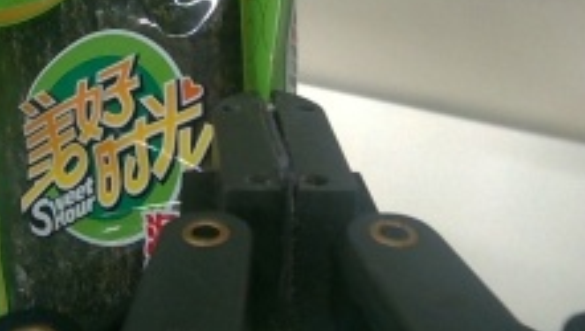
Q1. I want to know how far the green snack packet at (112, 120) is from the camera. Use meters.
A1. Approx. 0.138 m.

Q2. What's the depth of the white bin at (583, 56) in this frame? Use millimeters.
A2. Approx. 210 mm.

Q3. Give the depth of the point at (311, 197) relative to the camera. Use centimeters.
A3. Approx. 8.1 cm.

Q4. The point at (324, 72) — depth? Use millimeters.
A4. Approx. 299 mm.

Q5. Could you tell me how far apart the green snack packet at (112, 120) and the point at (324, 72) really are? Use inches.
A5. Approx. 6.9 in.

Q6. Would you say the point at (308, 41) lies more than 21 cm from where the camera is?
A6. Yes.

